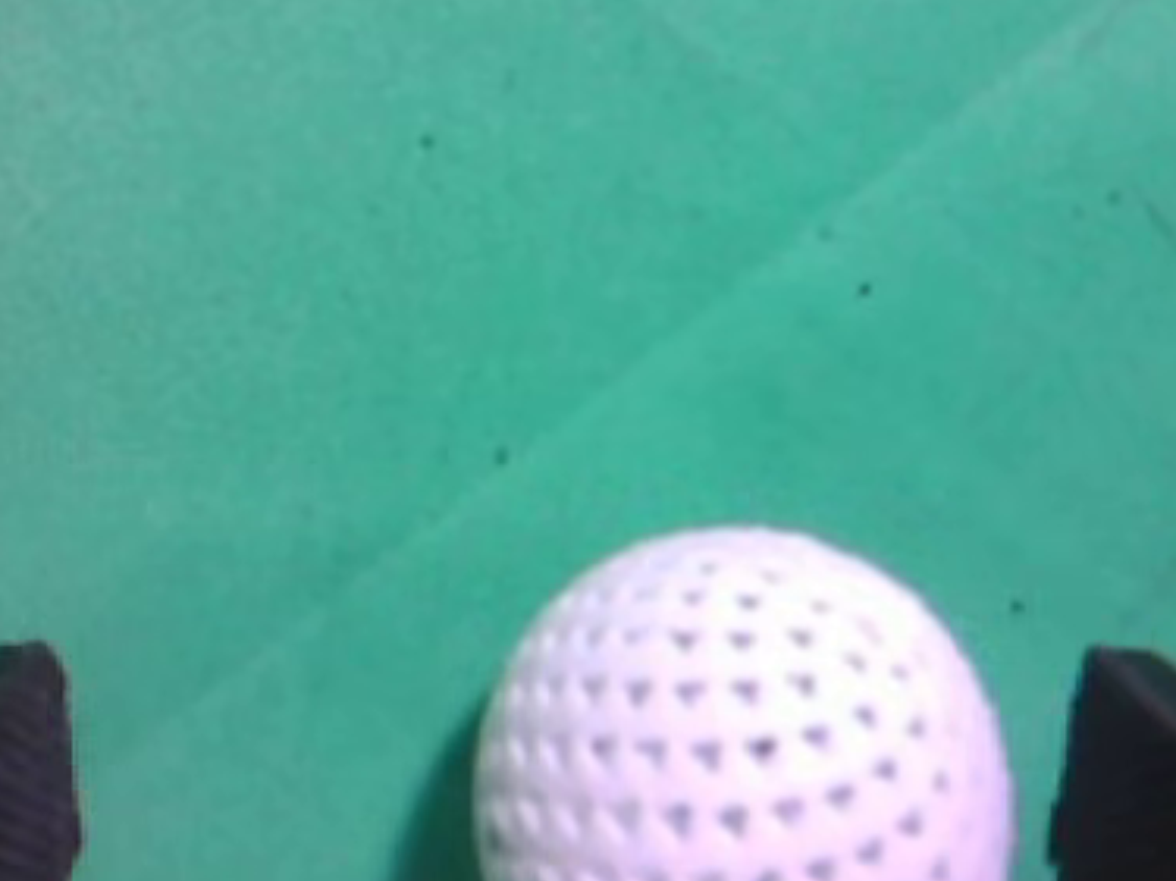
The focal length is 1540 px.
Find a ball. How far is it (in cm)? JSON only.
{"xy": [744, 810], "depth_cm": 9.8}
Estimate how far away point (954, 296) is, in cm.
14.4
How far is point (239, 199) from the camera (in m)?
0.131
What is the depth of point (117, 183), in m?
0.129
